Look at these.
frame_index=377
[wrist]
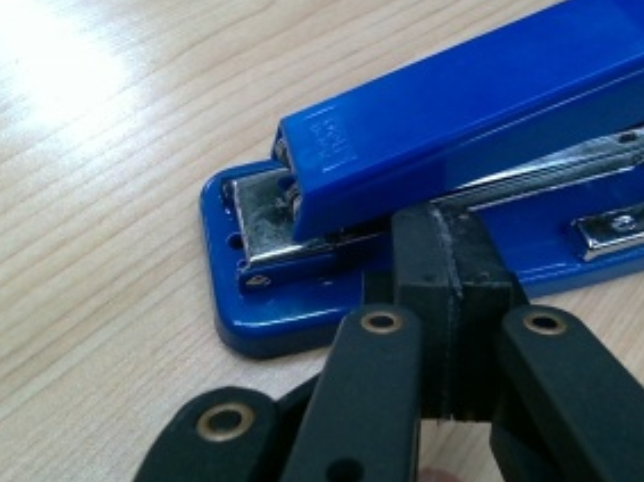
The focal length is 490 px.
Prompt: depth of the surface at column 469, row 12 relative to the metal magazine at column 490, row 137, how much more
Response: 9.9 centimeters.

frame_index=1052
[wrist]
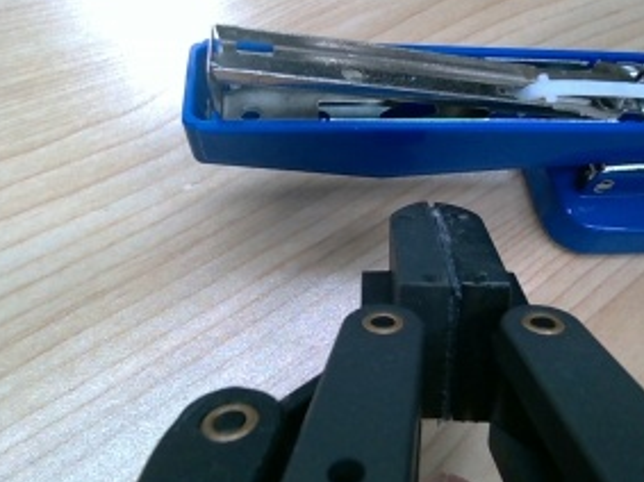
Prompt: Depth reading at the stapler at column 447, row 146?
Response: 9.6 centimeters.

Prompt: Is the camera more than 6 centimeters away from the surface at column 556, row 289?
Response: Yes.

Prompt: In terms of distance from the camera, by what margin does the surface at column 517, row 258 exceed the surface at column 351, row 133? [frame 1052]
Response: 2.6 centimeters.

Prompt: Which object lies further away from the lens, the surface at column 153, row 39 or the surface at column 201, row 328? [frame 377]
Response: The surface at column 153, row 39.

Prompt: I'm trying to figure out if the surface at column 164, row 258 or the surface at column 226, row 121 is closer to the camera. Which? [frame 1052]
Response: The surface at column 226, row 121.

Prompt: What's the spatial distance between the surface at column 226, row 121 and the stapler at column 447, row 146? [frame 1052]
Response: 4.2 centimeters.

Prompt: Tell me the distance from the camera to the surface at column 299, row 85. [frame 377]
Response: 16.3 centimeters.

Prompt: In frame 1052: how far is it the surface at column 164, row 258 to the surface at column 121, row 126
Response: 4.4 centimeters.

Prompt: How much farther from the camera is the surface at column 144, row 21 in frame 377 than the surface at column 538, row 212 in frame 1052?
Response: 6.1 centimeters.

